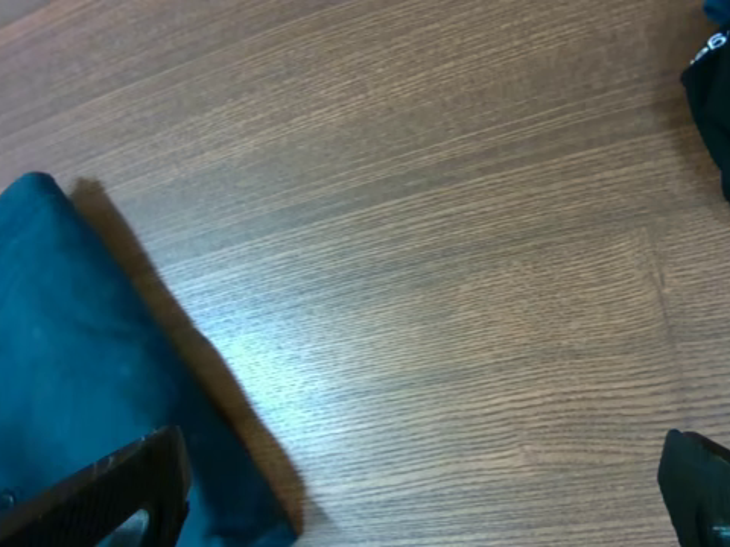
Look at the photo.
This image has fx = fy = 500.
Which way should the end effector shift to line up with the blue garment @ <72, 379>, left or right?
left
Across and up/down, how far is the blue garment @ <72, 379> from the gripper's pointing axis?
Left: 21.2 centimetres, down: 10.4 centimetres
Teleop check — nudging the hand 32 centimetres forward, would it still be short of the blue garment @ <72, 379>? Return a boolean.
False
